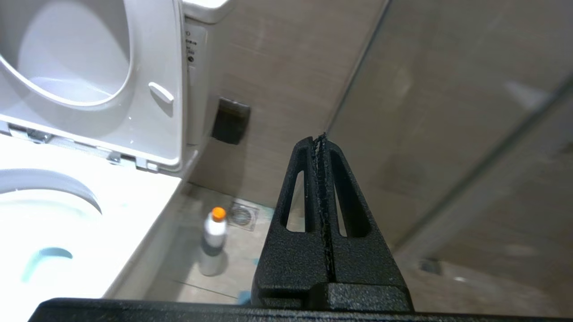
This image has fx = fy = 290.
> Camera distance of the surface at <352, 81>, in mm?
697 mm
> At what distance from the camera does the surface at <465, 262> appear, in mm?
1091 mm
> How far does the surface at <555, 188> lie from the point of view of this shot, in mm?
837 mm
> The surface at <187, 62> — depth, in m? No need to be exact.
0.47 m
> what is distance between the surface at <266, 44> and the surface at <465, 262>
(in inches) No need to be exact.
42 in
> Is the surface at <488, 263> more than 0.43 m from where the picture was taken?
Yes
